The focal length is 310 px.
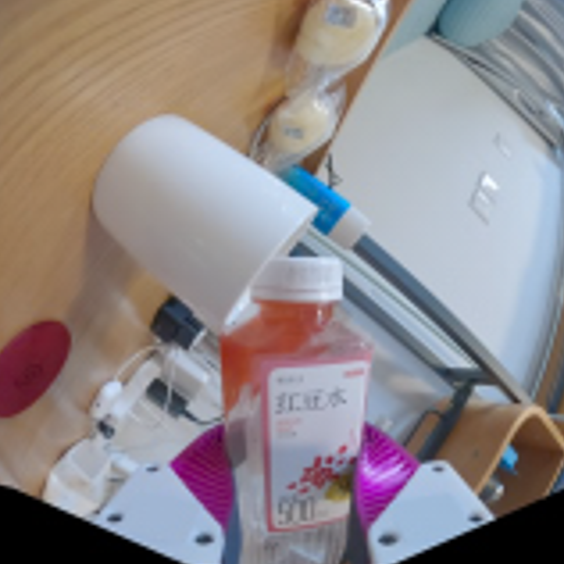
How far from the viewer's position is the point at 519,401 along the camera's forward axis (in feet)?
1.295

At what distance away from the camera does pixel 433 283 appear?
66.6cm

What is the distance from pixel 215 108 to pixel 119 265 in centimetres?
12.1

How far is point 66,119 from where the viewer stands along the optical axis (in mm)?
77

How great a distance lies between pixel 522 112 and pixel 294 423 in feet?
5.053

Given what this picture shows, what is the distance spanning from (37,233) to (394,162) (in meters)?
0.776

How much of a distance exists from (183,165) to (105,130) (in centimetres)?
3.9

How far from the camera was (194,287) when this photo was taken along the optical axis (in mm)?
119

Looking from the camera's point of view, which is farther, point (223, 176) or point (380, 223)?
point (380, 223)

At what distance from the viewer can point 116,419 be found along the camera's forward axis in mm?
358

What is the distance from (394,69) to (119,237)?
1.050 metres

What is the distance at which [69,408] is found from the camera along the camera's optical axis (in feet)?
0.811

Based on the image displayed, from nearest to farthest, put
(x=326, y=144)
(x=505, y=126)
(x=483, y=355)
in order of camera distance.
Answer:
1. (x=326, y=144)
2. (x=483, y=355)
3. (x=505, y=126)

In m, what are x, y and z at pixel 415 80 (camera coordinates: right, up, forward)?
(0.437, 0.679, 0.805)

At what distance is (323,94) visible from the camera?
0.212 m

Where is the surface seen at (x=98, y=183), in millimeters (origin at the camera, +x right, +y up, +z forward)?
(-83, 45, 119)

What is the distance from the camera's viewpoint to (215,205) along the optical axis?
0.367ft

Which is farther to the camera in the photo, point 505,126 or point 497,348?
point 505,126

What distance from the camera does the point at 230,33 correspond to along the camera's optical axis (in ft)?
0.371

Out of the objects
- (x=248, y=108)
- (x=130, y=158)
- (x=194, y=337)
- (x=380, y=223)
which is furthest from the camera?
(x=380, y=223)

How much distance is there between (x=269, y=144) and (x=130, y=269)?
0.497ft

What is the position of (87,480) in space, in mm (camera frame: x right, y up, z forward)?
(-251, -247, 273)
